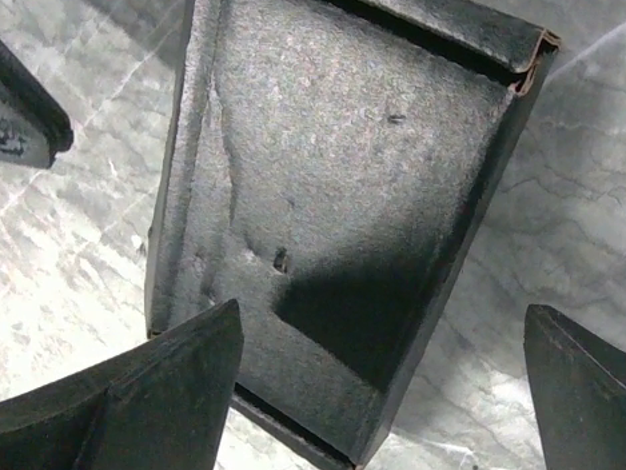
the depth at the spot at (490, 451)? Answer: around 0.168 m
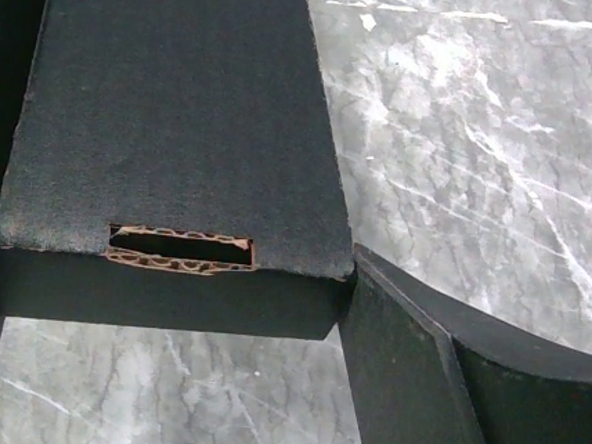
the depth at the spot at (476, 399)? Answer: around 0.081 m
